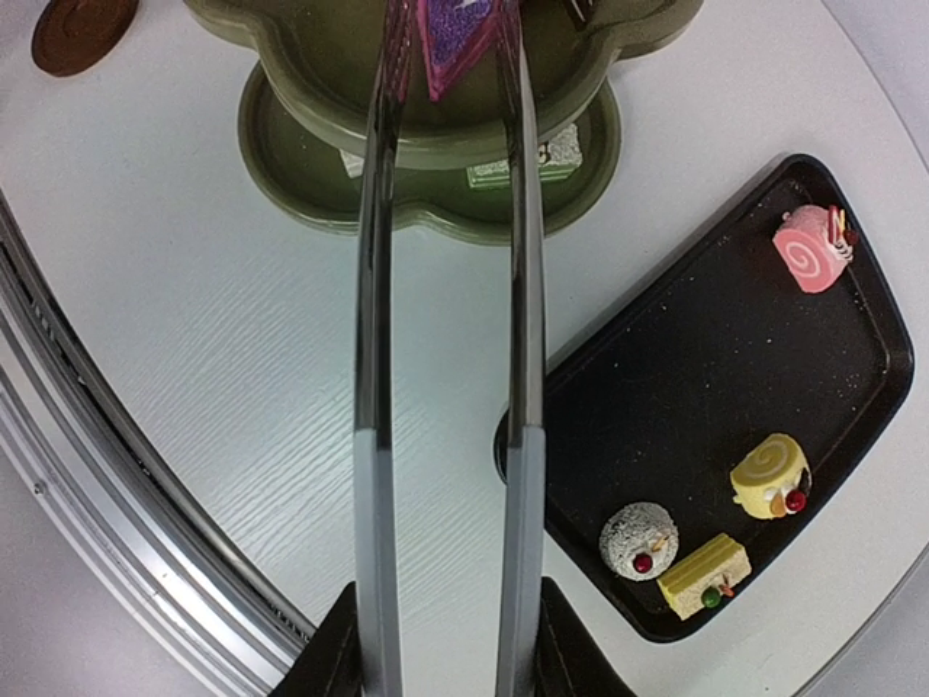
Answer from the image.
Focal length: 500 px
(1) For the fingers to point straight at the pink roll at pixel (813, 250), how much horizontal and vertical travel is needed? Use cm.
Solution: Right by 25.8 centimetres, up by 2.4 centimetres
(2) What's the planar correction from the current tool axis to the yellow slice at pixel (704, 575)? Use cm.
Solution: Right by 18.0 centimetres, down by 18.9 centimetres
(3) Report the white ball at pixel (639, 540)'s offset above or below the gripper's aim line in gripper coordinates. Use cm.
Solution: Down by 15.7 centimetres
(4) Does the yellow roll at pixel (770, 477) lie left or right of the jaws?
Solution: Right
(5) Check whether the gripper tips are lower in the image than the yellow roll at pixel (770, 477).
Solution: Yes
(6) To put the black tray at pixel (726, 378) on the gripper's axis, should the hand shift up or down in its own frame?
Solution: Down
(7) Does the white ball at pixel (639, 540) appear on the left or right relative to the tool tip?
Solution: Right
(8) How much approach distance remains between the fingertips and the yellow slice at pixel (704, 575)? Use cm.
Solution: Around 13.4 centimetres
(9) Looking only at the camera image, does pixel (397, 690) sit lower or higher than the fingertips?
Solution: Lower
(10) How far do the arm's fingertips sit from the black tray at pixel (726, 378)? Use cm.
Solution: Around 30.6 centimetres
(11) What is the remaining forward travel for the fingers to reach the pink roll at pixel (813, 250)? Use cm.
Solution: Around 22.4 centimetres
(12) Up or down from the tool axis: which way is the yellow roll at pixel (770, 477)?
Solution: Down
